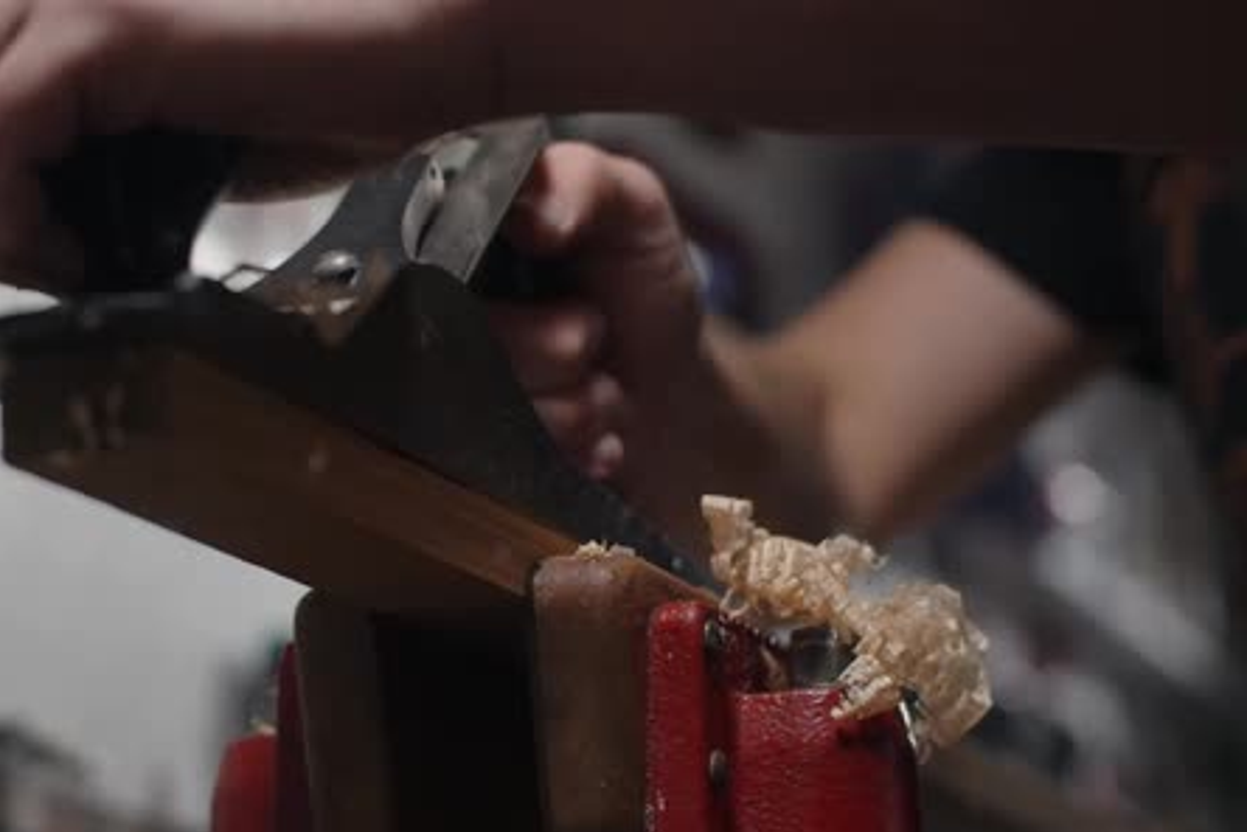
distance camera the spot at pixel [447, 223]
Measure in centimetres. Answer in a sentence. The spot at pixel [447, 223] sits about 97.1 cm away.
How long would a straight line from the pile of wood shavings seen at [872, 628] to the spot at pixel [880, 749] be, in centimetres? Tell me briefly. About 3.7 cm, straight-line.
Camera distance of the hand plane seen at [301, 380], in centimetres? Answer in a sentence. I'd say 85.1 cm.
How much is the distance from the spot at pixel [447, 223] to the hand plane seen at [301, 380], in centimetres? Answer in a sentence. They're about 13.5 cm apart.
